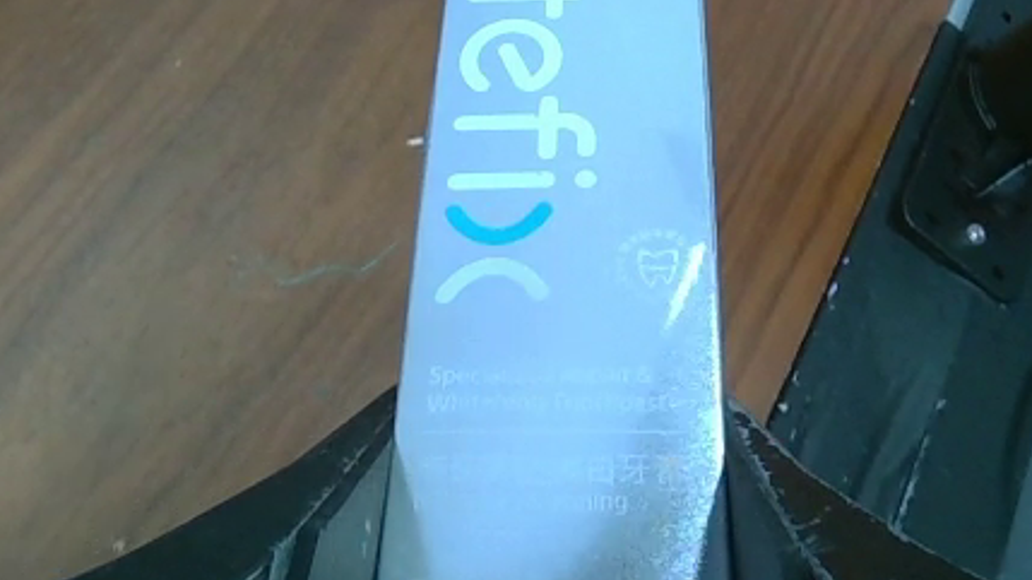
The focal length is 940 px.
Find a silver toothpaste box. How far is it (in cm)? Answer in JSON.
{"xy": [556, 540], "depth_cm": 11.2}
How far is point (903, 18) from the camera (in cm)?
45.3
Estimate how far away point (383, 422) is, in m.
0.120
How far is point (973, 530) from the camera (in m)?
0.362
